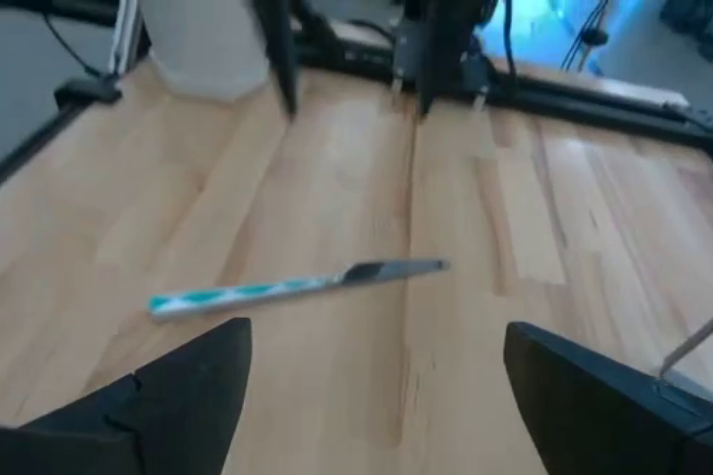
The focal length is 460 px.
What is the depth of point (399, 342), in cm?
31.6
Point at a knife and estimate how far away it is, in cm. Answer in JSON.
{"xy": [298, 288], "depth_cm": 33.0}
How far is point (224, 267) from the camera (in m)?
0.340
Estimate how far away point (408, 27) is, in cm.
66.5
